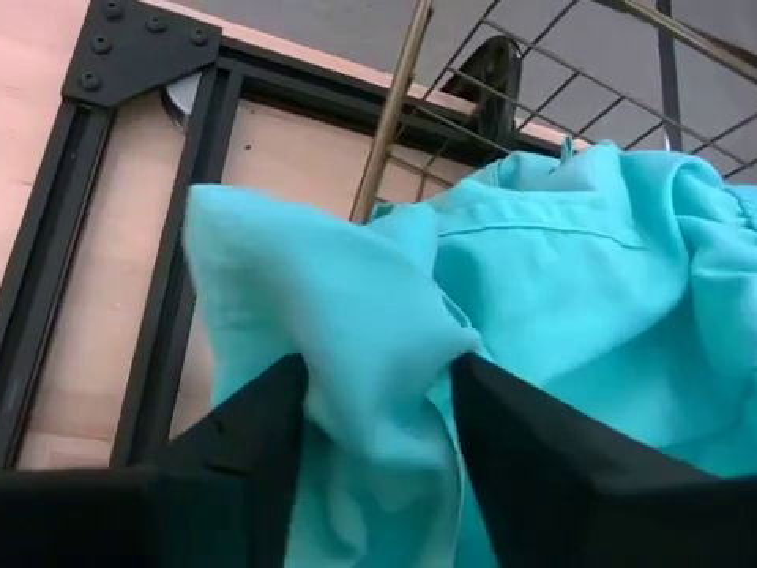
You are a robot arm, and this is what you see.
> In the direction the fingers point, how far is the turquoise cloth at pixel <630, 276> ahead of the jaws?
Approximately 51 mm.
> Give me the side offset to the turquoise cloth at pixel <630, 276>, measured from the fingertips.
79 mm to the right.
